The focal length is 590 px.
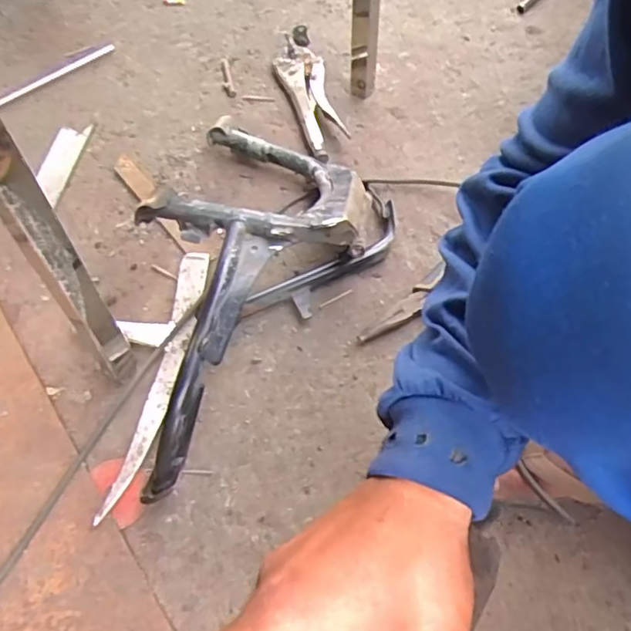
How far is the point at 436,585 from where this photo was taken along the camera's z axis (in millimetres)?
229

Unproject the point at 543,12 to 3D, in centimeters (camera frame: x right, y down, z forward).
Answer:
(32.7, -43.5, 84.3)

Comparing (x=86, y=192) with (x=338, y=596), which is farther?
(x=86, y=192)

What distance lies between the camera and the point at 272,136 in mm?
731

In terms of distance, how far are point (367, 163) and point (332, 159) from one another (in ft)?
0.141

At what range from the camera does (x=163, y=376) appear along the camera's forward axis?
0.561m

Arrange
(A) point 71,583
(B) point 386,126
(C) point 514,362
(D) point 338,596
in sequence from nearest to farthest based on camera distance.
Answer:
1. (C) point 514,362
2. (D) point 338,596
3. (A) point 71,583
4. (B) point 386,126

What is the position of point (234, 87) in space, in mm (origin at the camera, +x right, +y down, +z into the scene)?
(-107, -300, 774)

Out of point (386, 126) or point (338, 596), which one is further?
point (386, 126)

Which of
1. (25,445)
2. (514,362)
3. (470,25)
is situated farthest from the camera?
(470,25)

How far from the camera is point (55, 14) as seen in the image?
833 millimetres

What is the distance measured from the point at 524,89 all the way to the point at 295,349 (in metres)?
0.471

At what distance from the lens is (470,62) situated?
78.8 centimetres

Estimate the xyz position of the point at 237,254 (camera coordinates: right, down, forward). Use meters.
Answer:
(-0.069, -0.054, 0.517)

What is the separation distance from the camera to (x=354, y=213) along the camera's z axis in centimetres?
57.5

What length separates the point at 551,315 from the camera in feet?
0.522

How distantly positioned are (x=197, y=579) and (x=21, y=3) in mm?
836

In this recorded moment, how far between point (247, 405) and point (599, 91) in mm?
398

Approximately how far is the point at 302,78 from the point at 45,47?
0.359 metres

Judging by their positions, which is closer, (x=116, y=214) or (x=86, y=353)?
(x=86, y=353)

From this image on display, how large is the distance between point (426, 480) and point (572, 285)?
4.84 inches

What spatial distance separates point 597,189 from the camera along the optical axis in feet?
0.506

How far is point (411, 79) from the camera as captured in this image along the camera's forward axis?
2.567 feet
